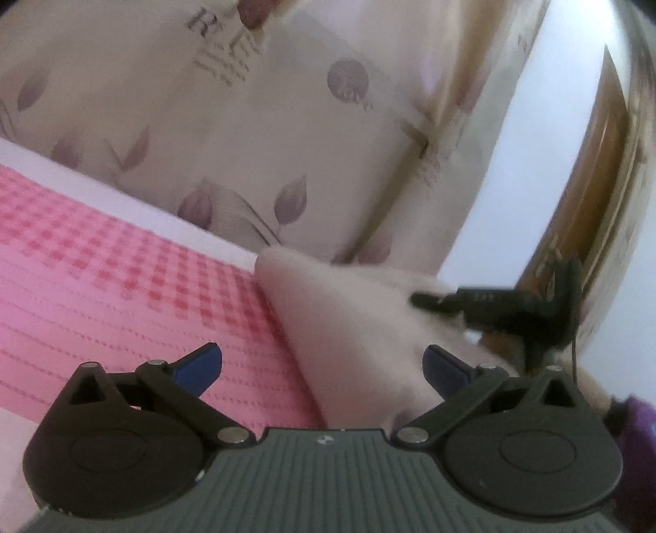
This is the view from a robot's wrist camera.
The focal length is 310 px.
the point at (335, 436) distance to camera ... 61mm
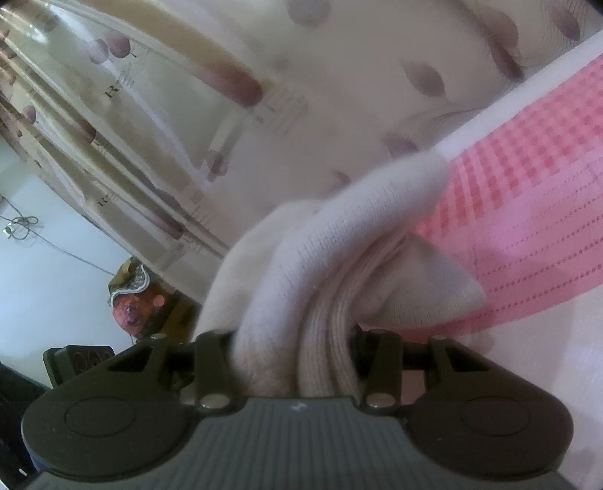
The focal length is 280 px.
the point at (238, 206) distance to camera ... 789mm
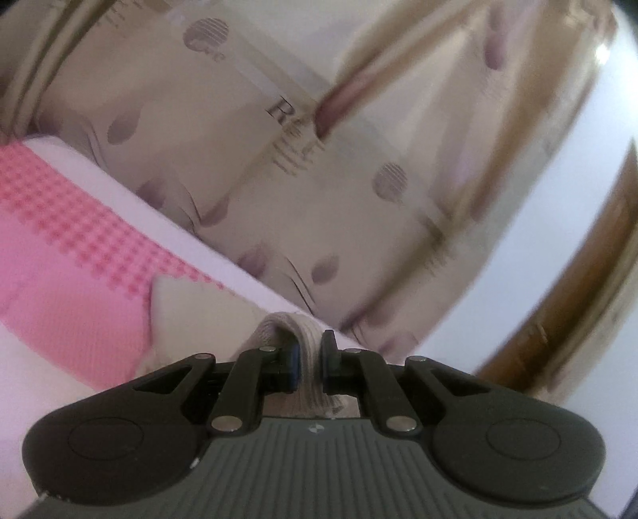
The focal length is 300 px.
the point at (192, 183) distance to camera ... 499mm
